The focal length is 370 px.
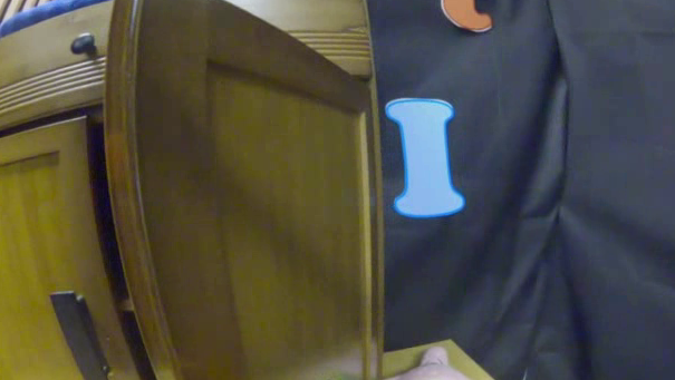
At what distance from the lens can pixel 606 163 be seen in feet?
2.408

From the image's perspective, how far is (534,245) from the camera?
891mm

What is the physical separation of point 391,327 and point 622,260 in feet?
2.082

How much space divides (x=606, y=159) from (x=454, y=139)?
1.370 ft

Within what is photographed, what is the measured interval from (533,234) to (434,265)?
327 mm

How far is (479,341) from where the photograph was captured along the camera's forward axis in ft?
2.892

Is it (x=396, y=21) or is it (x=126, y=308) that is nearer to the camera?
(x=126, y=308)

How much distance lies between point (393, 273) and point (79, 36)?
2.588 ft

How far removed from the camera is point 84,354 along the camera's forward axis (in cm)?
25.7

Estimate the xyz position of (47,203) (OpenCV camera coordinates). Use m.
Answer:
(-0.277, -0.003, 0.263)

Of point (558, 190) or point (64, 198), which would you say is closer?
point (64, 198)

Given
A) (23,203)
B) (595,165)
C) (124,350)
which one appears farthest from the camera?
(595,165)

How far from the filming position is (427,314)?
840 mm

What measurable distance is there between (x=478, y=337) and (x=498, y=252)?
0.941ft

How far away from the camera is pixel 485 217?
850 mm

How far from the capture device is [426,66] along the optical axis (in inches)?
31.62

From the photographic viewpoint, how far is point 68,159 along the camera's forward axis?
0.877ft

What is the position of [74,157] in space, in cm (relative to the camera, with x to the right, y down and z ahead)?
(-24.2, -4.9, 26.9)

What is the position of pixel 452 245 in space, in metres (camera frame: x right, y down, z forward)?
(0.284, 0.147, 0.836)

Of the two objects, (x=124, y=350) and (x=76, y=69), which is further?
(x=124, y=350)

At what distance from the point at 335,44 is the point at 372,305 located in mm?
303

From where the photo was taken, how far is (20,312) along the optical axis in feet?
0.838

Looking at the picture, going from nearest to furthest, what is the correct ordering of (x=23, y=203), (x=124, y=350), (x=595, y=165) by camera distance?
(x=23, y=203), (x=124, y=350), (x=595, y=165)
